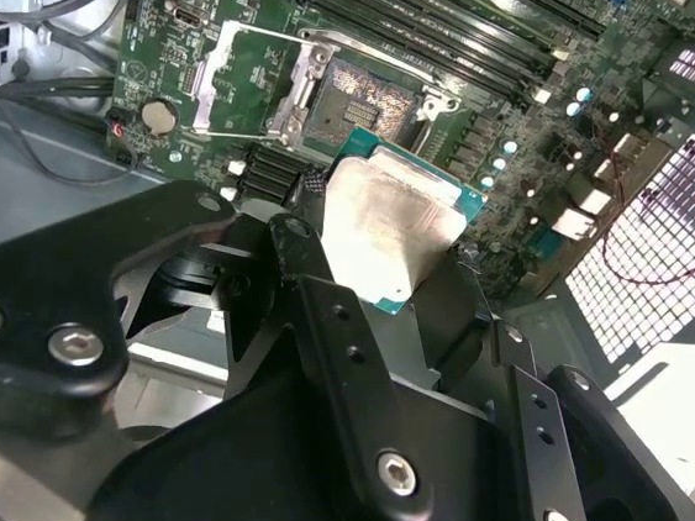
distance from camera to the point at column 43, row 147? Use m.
0.297m, roughly.
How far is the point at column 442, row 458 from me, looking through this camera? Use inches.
3.0in or so.
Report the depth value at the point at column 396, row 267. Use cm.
The depth is 14.9cm.
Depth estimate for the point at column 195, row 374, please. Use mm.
Around 218mm.
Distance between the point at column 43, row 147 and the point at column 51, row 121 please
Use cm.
Roughly 3.2cm in a straight line.
